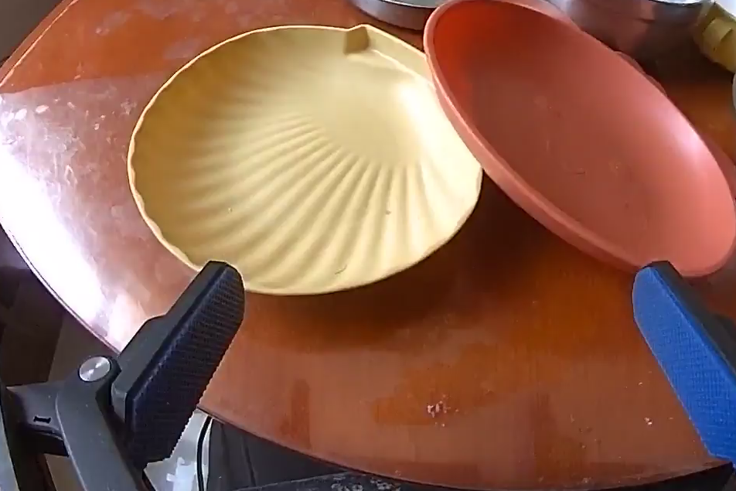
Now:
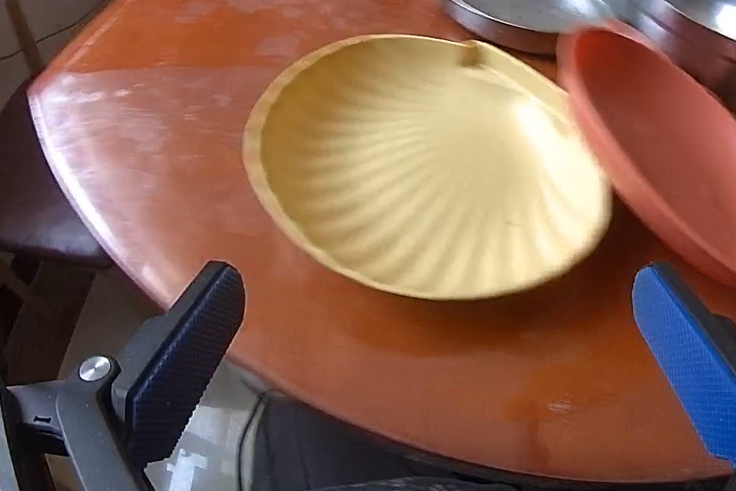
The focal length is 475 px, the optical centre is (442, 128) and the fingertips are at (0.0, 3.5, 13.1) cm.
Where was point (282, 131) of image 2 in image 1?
[161, 134]
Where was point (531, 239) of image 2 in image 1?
[403, 226]
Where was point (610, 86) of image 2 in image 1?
[496, 59]
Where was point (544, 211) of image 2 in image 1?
[421, 196]
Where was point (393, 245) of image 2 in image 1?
[260, 239]
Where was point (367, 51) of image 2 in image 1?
[252, 45]
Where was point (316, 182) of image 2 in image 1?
[193, 182]
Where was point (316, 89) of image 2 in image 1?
[201, 89]
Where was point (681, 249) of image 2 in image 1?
[551, 227]
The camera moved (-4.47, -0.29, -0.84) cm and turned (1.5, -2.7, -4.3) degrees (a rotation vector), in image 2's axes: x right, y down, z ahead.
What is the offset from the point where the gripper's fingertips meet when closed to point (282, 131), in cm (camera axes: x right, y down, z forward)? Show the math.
Same point in image 1: (161, 134)
Lens distortion: too large to triangulate
Estimated depth ≈ 20.1 cm
Right of the camera ≈ -7.0 cm
Down from the camera ≈ 0.1 cm
Offset = (right, down, depth) − fingertips = (-7.0, 0.1, 20.1) − (0.0, 3.5, 13.1) = (-7.0, -3.4, 7.0) cm
Is that point where the fingertips would close? no
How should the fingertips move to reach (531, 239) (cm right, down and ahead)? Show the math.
Same point in image 1: (403, 226)
Lens distortion: small
Corrected for the turn = (403, 226) rotated by (-1.5, 2.7, 4.3) degrees = (418, 236)
Disparity in x = 418 − 531 = -113 px
Pixels from centre = 418 − 442 = -24 px
Depth = (focal length × move right − pixels from centre × move ahead) / disparity = (475 × (-4.47) − (-24) × (-0.84)) / (-113) = (-2123.25 − 20.16) / (-113) = -2143.41 / (-113) = 19.0 cm
Right of the camera ≈ 3.6 cm
Down from the camera ≈ 4.6 cm
Offset = (right, down, depth) − fingertips = (3.6, 4.6, 19.0) − (0.0, 3.5, 13.1) = (3.6, 1.1, 5.9) cm
Is that point where the fingertips would close? no
